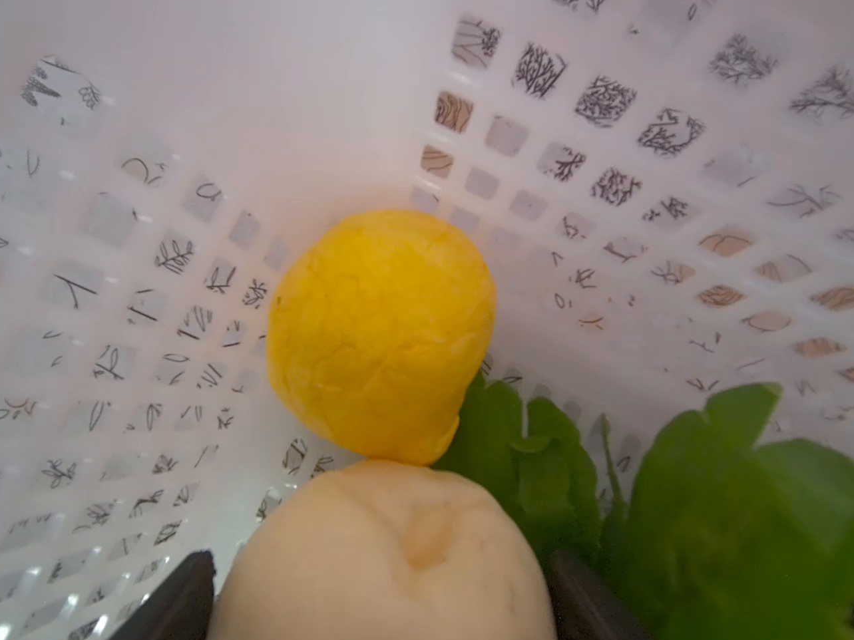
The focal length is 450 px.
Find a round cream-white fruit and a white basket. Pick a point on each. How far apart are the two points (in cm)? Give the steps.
Round cream-white fruit: pixel (381, 625), depth ≈ 6.8 cm
White basket: pixel (709, 242), depth ≈ 7.9 cm
Offset in the image plane ≈ 8.1 cm
Depth offset = 7.9 - 6.8 = 1.1 cm
Straight-line distance = √(offset in the image plane² + depth offset²) = √(8.1² + 1.1²) = 8.2 cm
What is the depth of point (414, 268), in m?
0.085
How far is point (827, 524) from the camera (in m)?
0.071
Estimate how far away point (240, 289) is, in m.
0.100
